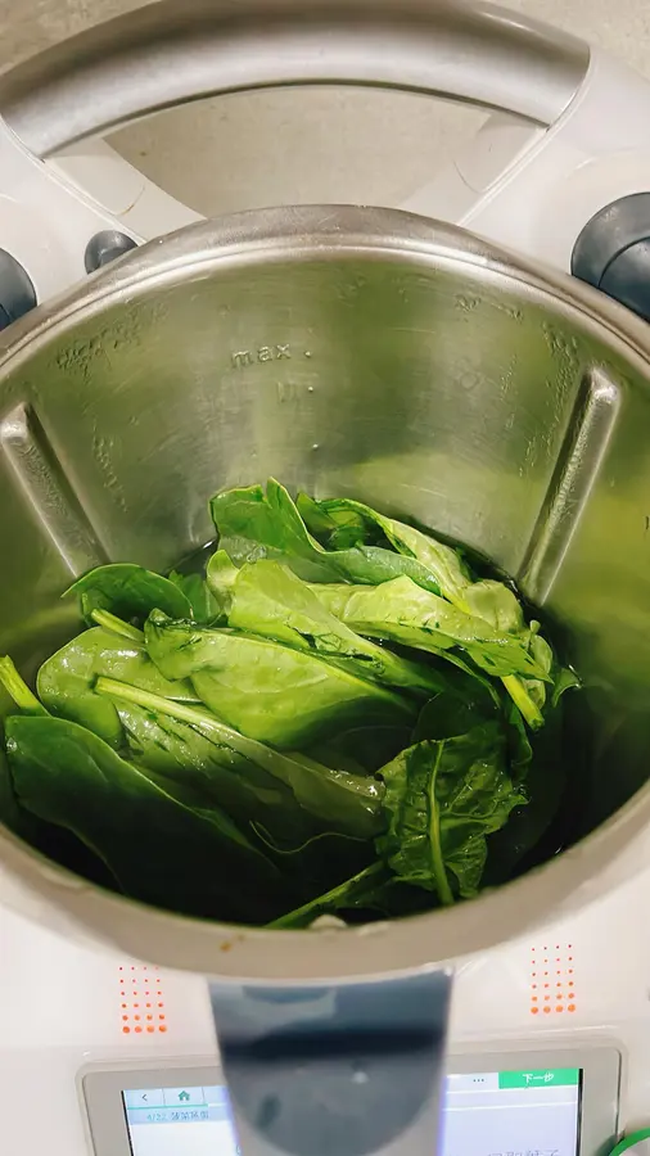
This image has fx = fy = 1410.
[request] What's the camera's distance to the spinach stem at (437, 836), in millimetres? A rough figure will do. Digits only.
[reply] 453
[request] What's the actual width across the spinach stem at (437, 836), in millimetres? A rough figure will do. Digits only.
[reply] 3
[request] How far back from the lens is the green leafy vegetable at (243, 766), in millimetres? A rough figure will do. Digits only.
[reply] 489
